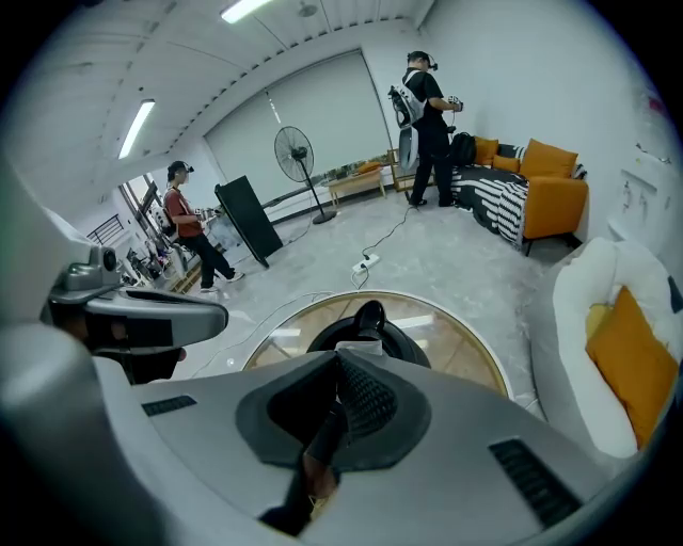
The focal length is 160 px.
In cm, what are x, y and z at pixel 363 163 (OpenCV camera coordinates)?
(44.0, -190.3, 258.5)

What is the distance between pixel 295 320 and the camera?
46.2cm

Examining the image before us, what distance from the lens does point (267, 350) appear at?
0.405 m

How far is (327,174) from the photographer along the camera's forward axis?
277.7 centimetres

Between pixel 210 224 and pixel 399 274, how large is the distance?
3.584 m

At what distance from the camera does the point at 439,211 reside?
4.948ft

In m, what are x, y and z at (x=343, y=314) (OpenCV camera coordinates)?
(0.011, 0.127, 0.442)

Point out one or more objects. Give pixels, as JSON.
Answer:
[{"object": "dark teapot", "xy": [406, 343]}]

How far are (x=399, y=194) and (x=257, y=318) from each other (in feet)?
8.119

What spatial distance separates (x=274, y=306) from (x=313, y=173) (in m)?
2.614

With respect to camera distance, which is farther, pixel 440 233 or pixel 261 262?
pixel 261 262

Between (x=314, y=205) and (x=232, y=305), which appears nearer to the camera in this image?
(x=232, y=305)

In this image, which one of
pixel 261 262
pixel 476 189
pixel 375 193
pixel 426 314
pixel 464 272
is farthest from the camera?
pixel 375 193

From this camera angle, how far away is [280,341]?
1.384 feet

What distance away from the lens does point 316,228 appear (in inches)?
87.59

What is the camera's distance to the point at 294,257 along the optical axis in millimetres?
1769

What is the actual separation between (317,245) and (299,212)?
1687 millimetres

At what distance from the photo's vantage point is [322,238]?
1.897 meters
